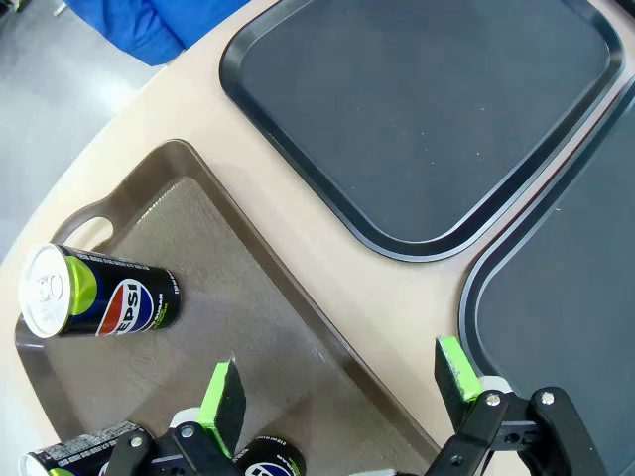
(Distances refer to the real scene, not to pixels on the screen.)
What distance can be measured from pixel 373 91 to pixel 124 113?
0.24m

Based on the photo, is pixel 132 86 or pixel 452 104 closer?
pixel 452 104

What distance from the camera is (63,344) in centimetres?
27.7

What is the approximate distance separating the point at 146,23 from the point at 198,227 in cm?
26.3

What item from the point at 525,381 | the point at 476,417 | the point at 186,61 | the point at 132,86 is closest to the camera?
the point at 476,417

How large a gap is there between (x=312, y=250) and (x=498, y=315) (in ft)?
0.46

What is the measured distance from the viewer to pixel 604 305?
0.21 metres

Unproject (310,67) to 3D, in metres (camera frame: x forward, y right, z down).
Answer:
(0.269, -0.006, -0.142)

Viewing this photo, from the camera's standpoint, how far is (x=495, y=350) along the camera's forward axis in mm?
219

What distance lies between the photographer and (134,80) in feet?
3.90

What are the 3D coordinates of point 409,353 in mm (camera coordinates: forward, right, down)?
(231, 62, 75)

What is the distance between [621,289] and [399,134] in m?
0.21

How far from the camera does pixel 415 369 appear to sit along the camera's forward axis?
228 mm

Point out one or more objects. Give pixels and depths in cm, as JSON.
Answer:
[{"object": "brown plastic tray", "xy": [228, 268], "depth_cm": 25.7}]

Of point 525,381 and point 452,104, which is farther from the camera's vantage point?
point 452,104

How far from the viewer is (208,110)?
28.4cm

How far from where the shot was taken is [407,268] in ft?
0.79

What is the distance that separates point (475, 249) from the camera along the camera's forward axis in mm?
232
